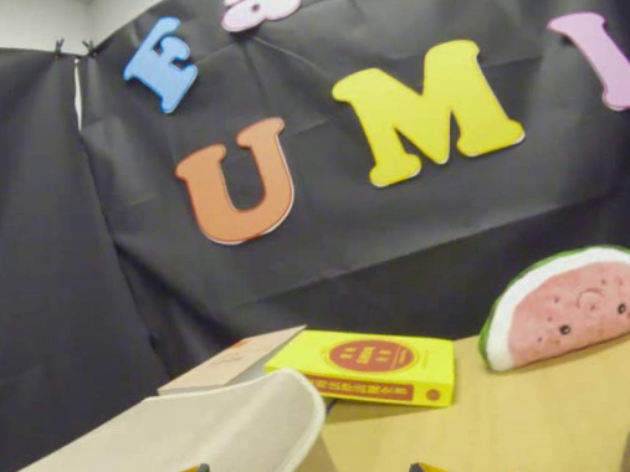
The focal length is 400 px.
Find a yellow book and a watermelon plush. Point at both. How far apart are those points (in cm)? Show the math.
Yellow book: at (362, 367), depth: about 54.3 cm
Watermelon plush: at (593, 292), depth: about 46.6 cm
Difference in the image plane: about 34.4 cm
Depth difference = 54.3 - 46.6 = 7.7 cm
Straight-line distance = sqrt(difference in the image plane^2 + depth difference^2) = sqrt(34.4^2 + 7.7^2) = 35.3 cm
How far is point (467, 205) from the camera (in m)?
0.808
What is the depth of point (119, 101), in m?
1.034
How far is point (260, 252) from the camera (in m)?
0.992
